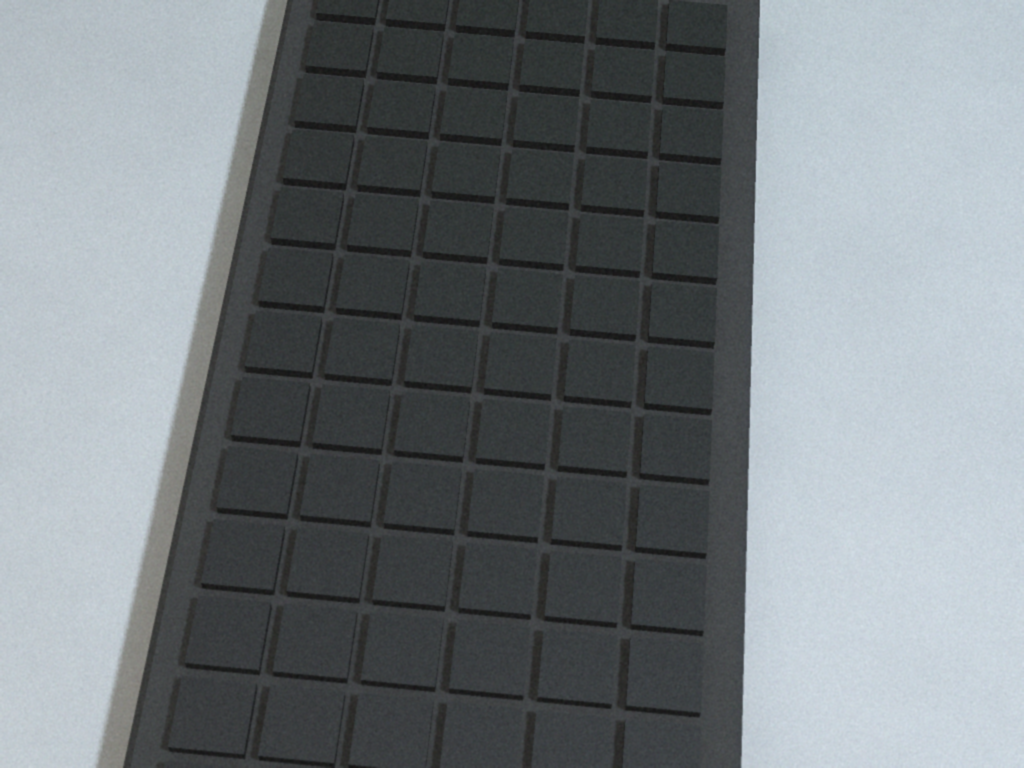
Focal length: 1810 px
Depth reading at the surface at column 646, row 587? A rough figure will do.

400 millimetres

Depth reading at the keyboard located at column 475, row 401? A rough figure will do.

428 millimetres

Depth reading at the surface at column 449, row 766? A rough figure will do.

377 millimetres

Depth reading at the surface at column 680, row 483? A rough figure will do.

418 millimetres

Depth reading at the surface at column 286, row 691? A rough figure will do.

385 millimetres

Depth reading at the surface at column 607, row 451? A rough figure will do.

418 millimetres

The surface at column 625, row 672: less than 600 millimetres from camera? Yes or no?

Yes

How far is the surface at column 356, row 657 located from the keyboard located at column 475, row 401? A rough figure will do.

70 millimetres

